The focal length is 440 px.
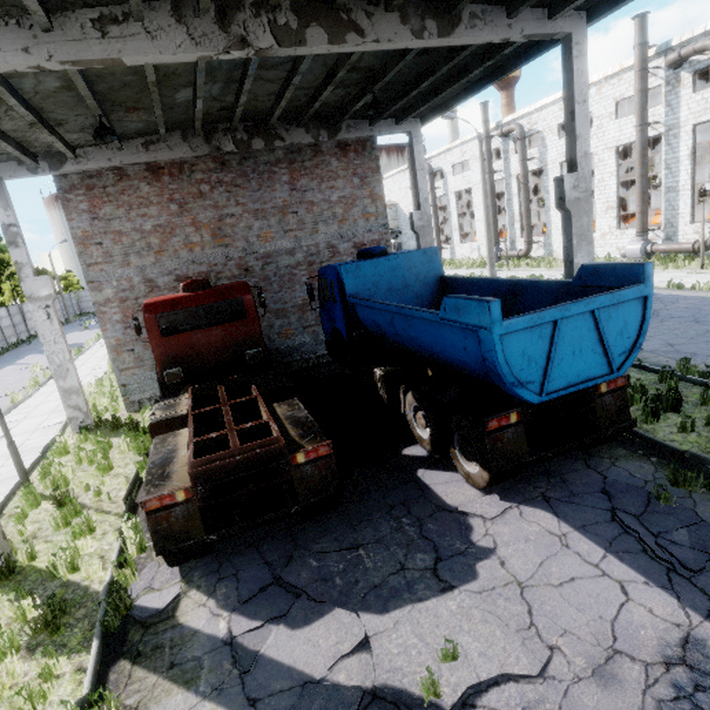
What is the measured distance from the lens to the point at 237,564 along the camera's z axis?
6.55m

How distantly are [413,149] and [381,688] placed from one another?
1565 cm

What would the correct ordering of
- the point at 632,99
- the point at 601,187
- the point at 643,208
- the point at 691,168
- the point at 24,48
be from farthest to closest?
the point at 632,99 > the point at 601,187 > the point at 643,208 > the point at 691,168 > the point at 24,48

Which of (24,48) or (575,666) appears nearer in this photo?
(575,666)

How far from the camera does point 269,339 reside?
52.2 ft

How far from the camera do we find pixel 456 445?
7735mm

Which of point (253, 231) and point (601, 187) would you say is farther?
point (601, 187)

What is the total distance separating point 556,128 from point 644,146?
26.1 feet

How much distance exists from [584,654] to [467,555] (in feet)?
5.69

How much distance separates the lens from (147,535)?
299 inches

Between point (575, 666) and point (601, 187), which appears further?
point (601, 187)

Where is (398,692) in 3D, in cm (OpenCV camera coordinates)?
(41, 326, 430)

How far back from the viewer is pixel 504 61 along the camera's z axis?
37.6 ft

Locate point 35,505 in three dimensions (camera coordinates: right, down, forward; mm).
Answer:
(-6844, 3209, 9135)

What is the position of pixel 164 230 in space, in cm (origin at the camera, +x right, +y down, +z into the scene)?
(-624, -406, 1404)

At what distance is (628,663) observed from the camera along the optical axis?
14.4ft

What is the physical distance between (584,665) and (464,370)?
15.1 ft

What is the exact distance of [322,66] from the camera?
10.4 m

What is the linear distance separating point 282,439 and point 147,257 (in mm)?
10358

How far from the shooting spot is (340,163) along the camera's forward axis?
15.6 meters

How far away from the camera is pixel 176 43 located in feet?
22.1

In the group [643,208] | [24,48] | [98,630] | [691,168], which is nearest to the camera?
[98,630]

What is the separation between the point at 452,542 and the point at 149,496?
438cm
